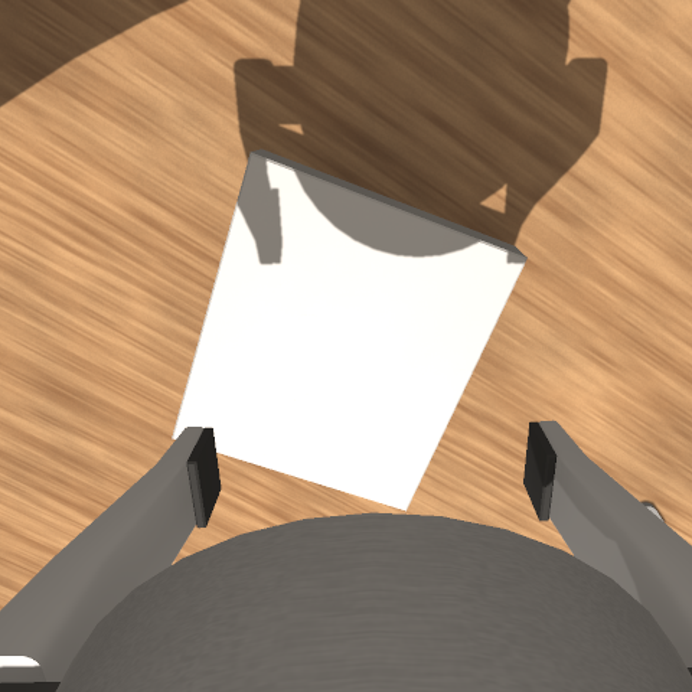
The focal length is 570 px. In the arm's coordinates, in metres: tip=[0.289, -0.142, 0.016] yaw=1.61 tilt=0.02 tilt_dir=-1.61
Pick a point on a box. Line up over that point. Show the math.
Box: at (340, 330)
Spot straight below the gripper: (374, 337)
Gap right in the picture ≈ -0.013 m
Gap up in the picture ≈ 0.004 m
Picture right, in the arm's axes = (cos(yaw), sin(yaw)) = (cos(1.61), sin(1.61)) = (-0.039, 0.999)
Picture up, in the arm's axes = (-sin(yaw), cos(yaw)) = (-0.999, -0.039)
Move = gap right × picture right + gap up × picture up = -0.013 × (-0.039, 0.999) + 0.004 × (-0.999, -0.039) = (-0.003, -0.013) m
Target = tip + move = (0.289, -0.142) + (-0.003, -0.013) = (0.286, -0.155) m
Length of the move = √((-0.003)² + (-0.013)²) = 0.013 m
Lined up before the move (within 0.02 m)? 0.013 < 0.02, so yes
